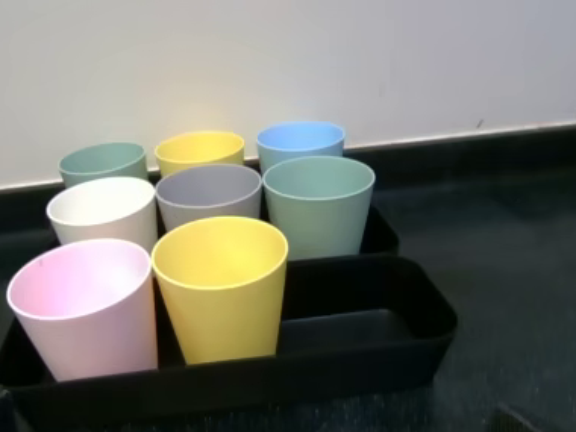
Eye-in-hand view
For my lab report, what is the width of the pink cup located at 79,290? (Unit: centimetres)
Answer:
Close to 6.5 cm.
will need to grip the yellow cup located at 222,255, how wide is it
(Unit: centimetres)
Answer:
Looks like 6.2 cm.
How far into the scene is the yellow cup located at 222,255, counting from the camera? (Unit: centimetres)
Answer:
Around 29.1 cm.
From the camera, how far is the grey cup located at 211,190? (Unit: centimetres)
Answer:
36.3 cm.
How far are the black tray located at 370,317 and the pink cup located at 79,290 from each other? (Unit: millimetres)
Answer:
Straight line: 190 mm.
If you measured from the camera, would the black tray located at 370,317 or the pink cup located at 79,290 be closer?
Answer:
The pink cup is closest.
